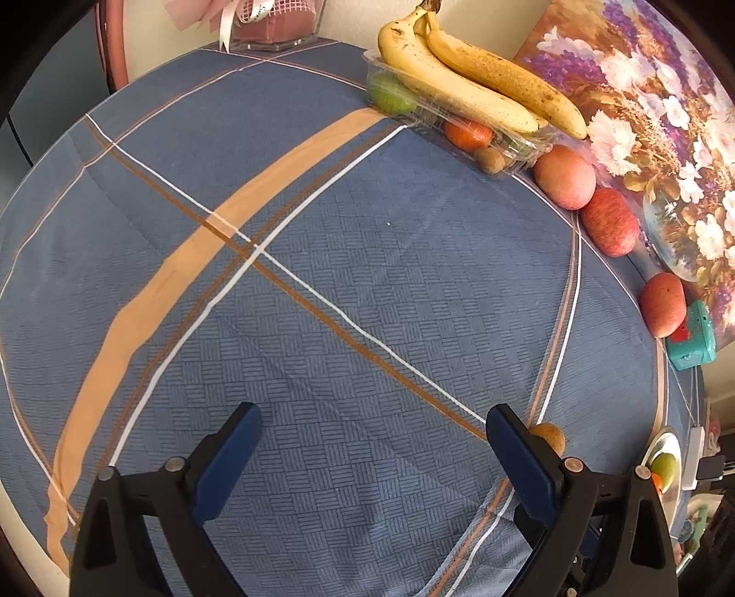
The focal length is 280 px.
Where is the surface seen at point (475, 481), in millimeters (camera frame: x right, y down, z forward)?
(57, 88, 130)

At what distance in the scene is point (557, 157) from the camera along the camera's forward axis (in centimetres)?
19.8

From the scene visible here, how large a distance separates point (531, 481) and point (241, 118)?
0.297 m

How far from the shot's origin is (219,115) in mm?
174

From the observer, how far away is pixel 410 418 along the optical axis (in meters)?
0.134

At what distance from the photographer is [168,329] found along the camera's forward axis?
118 mm

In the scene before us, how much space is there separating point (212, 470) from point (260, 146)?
0.205 m

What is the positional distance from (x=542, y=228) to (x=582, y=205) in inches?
3.35

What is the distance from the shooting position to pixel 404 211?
0.569 feet

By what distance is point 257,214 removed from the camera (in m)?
0.150

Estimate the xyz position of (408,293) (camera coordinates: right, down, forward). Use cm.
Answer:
(2.0, -1.6, 15.5)

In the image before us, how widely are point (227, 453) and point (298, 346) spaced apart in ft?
0.215

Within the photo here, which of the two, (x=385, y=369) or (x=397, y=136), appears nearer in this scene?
(x=385, y=369)

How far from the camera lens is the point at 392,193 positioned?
176 mm

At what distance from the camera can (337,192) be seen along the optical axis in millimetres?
167

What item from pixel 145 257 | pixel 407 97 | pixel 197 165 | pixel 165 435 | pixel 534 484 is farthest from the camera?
pixel 407 97

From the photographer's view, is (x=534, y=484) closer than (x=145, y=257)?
Yes
